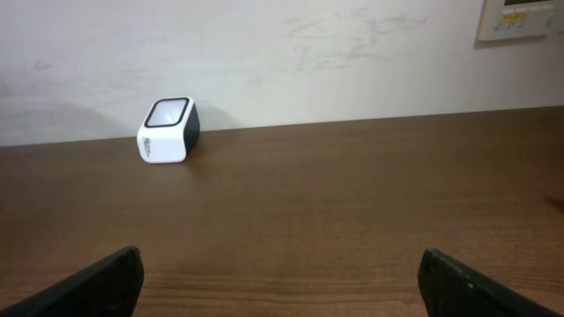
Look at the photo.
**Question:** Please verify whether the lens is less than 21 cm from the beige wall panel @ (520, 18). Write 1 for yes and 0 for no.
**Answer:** 0

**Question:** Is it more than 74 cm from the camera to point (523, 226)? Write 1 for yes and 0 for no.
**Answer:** 0

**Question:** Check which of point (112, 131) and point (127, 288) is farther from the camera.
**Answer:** Point (112, 131)

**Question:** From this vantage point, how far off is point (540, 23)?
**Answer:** 50.8 cm

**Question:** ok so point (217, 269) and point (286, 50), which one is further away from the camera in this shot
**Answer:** Point (286, 50)

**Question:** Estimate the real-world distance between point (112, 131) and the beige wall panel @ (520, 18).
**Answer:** 85.8 cm

